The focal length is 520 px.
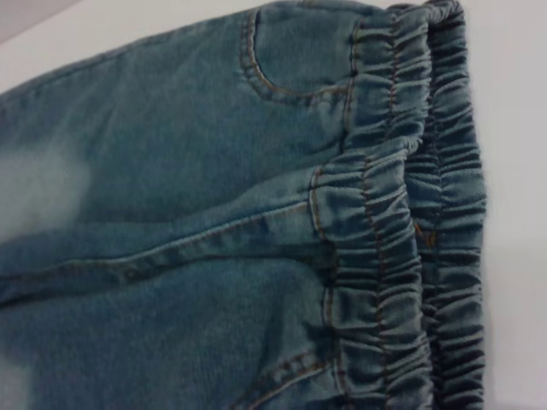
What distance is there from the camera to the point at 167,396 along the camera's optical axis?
0.842 ft

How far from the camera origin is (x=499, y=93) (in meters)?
0.246

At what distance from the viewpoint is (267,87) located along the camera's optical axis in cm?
30.6

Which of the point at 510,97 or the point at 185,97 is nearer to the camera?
the point at 510,97

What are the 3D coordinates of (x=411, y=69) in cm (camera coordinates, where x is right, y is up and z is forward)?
(6.4, 6.6, 25.3)

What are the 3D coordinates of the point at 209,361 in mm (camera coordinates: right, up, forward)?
(-33, -75, 250)

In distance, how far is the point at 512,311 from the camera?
0.692 feet

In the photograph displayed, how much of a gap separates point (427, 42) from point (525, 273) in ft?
0.417

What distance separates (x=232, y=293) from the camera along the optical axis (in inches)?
10.10

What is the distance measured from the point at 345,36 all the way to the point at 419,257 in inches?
5.13

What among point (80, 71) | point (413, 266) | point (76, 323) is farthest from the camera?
point (80, 71)

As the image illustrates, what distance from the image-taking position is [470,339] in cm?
21.3

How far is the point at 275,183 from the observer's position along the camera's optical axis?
25.6cm

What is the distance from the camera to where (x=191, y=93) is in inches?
13.34

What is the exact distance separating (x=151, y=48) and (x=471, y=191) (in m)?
0.256

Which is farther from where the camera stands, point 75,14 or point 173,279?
point 75,14

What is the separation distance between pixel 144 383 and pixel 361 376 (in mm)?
114

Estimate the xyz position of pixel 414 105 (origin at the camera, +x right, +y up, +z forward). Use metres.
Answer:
(0.065, 0.048, 0.248)

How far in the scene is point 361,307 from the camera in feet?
0.743

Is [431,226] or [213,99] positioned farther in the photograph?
[213,99]

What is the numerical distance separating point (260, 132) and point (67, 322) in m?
0.154

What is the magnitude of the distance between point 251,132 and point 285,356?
5.14 inches

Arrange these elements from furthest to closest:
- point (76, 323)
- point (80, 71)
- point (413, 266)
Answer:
point (80, 71)
point (76, 323)
point (413, 266)
